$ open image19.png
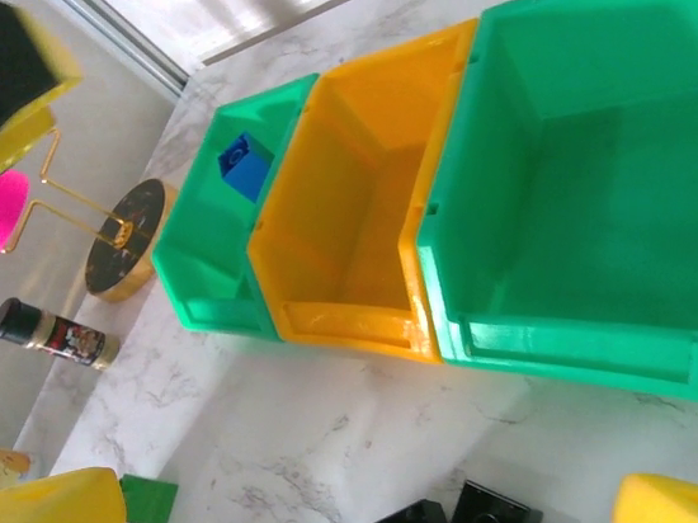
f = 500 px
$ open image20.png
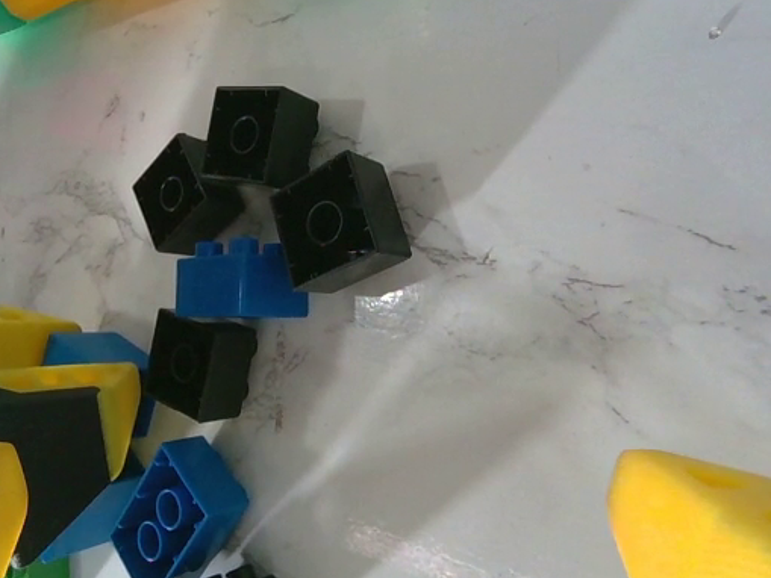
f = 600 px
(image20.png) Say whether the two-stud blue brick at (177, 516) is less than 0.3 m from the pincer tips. Yep
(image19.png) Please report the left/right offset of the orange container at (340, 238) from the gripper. Left by 0.021 m
